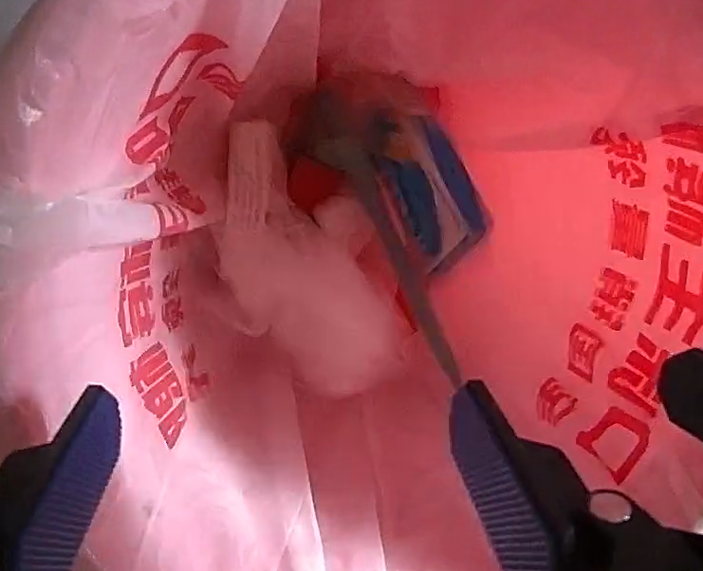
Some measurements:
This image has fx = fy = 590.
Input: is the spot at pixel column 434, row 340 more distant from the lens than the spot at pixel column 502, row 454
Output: yes
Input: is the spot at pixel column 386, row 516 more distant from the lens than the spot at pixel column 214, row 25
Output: yes
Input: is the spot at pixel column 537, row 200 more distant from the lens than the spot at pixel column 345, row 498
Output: yes
